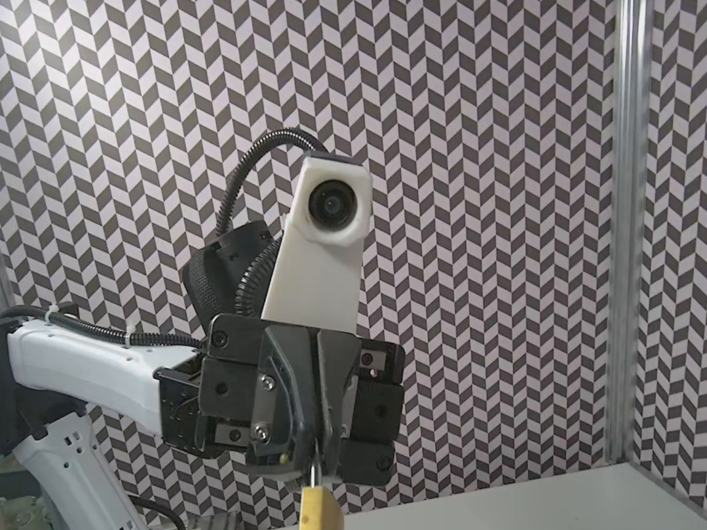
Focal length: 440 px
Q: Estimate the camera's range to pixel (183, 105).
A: about 25.8 inches
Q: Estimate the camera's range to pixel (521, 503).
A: about 27.7 inches
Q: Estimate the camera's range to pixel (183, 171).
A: about 26.1 inches
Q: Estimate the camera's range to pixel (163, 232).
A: about 26.2 inches
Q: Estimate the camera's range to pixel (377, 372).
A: about 8.9 inches
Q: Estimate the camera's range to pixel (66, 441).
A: about 15.0 inches
